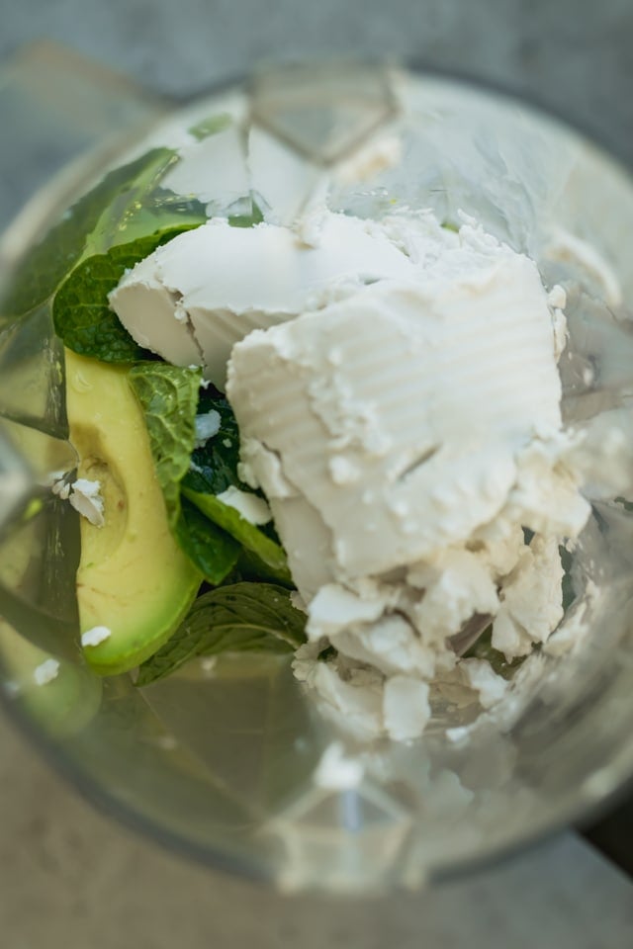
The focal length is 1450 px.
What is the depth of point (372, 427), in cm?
34.5
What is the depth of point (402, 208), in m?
0.42
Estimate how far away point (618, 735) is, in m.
0.36
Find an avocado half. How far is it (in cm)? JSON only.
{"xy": [131, 528], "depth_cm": 36.8}
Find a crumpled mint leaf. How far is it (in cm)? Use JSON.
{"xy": [229, 627], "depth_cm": 40.1}
